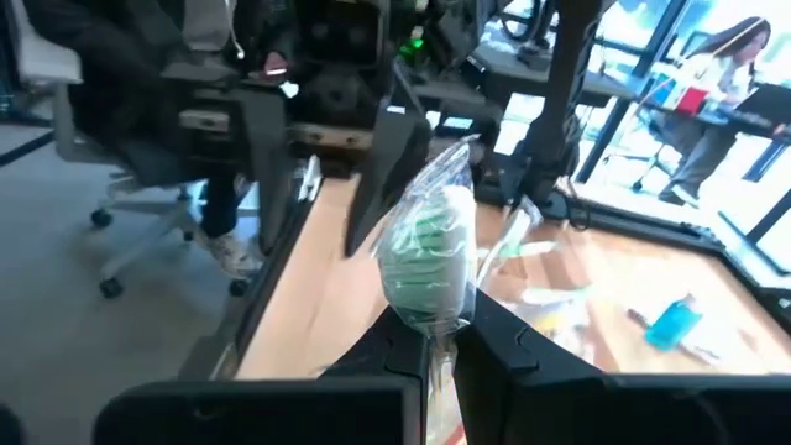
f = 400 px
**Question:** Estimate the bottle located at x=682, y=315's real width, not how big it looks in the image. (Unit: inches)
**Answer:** approx. 1.4 in

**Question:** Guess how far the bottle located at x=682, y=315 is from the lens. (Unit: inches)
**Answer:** approx. 18.5 in

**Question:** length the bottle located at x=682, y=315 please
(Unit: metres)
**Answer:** approx. 0.077 m

